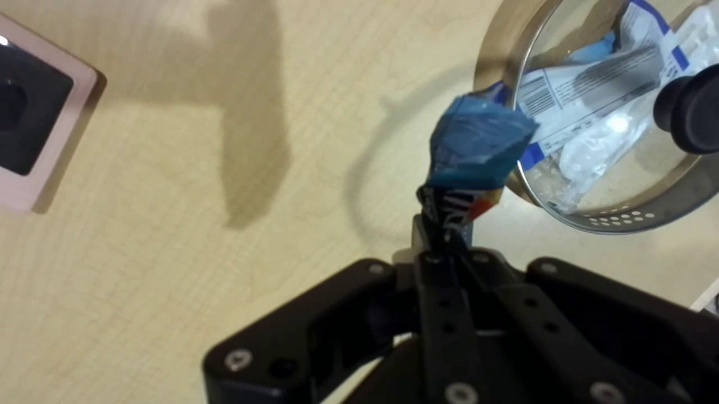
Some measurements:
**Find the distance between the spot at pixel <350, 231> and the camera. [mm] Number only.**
329

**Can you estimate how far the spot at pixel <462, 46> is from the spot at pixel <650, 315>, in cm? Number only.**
23.6

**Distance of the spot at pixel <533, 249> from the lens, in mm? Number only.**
357

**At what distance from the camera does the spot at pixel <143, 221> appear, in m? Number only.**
0.305

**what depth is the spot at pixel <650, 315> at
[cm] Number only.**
10.0

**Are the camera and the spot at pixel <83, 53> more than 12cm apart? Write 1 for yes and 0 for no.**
1

